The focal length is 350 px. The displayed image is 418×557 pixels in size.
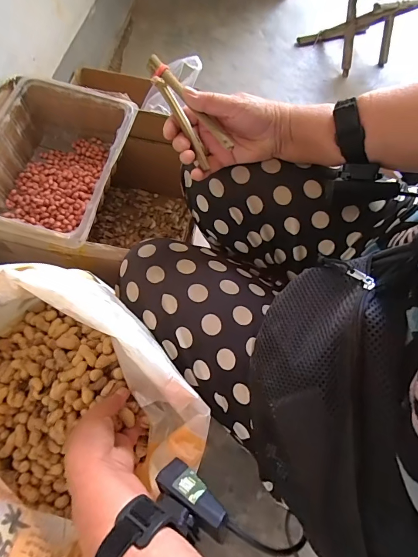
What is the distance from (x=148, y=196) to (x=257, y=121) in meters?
0.587

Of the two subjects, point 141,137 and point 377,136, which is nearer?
point 377,136

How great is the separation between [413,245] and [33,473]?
1.720ft

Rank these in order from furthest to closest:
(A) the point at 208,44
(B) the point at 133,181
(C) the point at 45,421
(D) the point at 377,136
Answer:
(A) the point at 208,44
(B) the point at 133,181
(C) the point at 45,421
(D) the point at 377,136

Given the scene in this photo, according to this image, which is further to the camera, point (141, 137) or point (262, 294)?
point (141, 137)

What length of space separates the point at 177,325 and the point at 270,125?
246 millimetres

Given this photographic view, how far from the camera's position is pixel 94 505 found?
1.020ft

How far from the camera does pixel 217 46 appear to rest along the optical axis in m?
1.241

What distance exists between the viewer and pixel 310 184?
40.2 cm

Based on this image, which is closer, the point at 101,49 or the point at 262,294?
the point at 262,294

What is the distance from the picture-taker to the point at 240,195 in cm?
41.9

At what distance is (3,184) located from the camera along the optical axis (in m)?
0.636

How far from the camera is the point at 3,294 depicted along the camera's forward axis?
35.8cm

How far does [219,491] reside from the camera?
2.272 ft

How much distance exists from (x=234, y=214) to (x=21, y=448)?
412 millimetres

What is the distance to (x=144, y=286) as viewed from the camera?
16.40 inches

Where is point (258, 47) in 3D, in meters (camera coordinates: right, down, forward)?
(0.200, -0.924, 1.286)

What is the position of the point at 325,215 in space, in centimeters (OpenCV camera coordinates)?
(13.8, -7.7, 40.8)

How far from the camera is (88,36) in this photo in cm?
99.2

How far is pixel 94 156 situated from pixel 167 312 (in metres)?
0.485

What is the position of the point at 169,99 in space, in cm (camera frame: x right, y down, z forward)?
(-4.5, -20.7, 37.5)

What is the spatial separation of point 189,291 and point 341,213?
200 mm

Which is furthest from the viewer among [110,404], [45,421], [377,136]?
[45,421]
